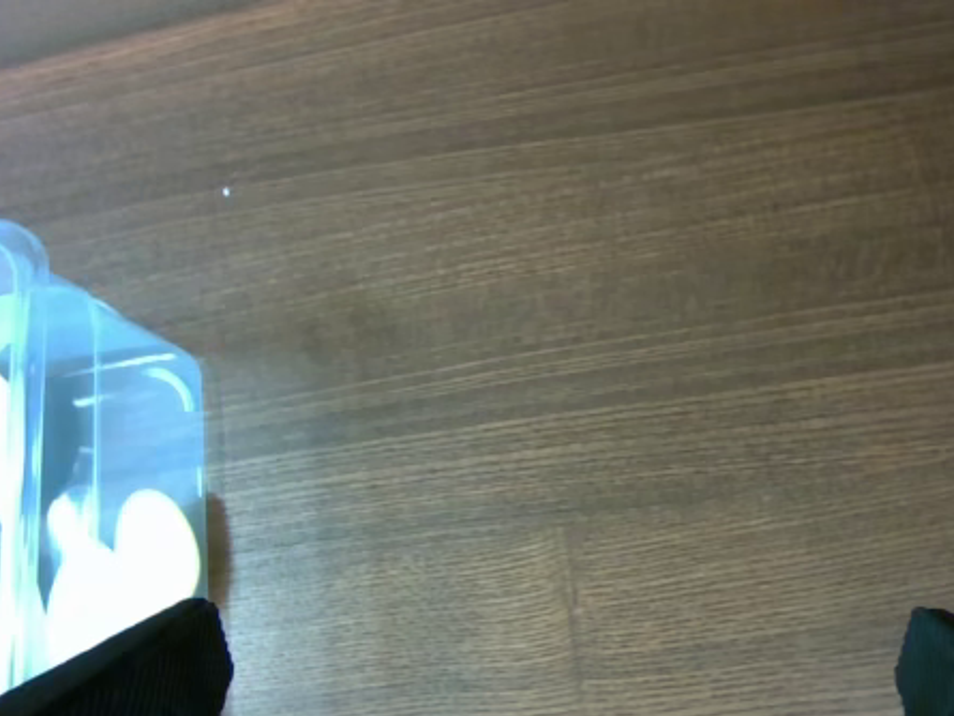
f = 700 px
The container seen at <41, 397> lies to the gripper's left.
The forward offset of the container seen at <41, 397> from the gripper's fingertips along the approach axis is 111 mm.
